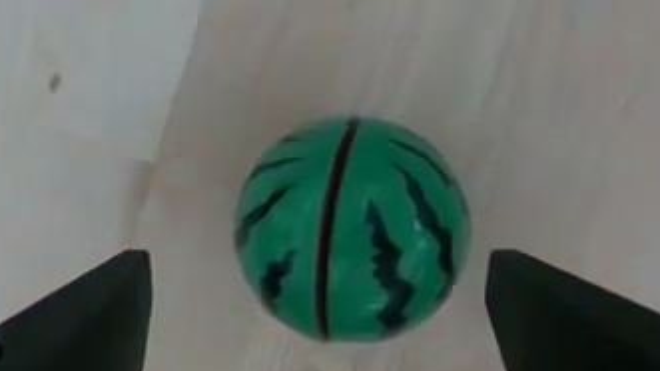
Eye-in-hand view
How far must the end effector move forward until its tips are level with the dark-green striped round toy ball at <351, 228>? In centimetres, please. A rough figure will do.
5
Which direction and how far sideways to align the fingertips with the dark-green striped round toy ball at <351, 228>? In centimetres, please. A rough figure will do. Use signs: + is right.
+1
